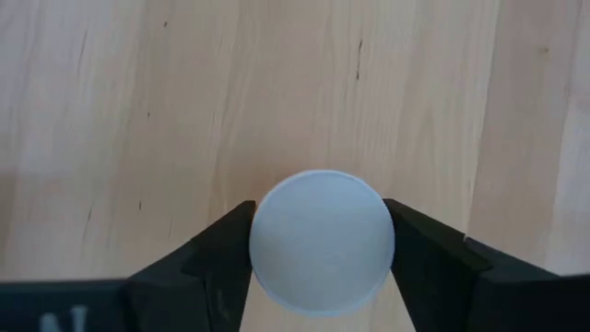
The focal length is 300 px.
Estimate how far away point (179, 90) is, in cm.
15.5
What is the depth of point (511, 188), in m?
0.164
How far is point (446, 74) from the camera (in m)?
0.163
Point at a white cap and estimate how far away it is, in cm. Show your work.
Pixel: (323, 236)
Endpoints: (250, 243), (394, 243)
Span in pixels = 394 - 250 = 144 px
True span ~ 4.4 cm
Depth = focal length * true span / span in pixels = 300 * 4.4 / 144 = 9.2 cm
